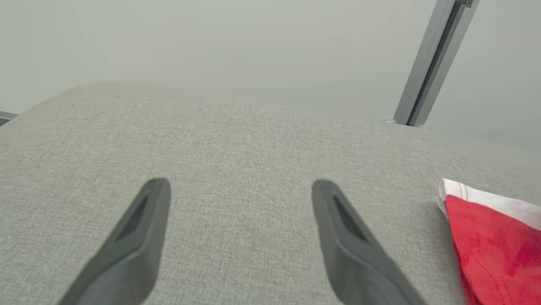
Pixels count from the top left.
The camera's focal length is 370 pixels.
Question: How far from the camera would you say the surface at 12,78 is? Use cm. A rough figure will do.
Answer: 91

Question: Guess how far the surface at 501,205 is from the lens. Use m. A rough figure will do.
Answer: 0.27

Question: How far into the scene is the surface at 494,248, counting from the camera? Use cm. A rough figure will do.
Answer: 24

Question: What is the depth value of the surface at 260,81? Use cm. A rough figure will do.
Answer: 80

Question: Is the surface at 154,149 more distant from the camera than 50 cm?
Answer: No

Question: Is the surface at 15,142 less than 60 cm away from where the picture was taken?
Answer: Yes

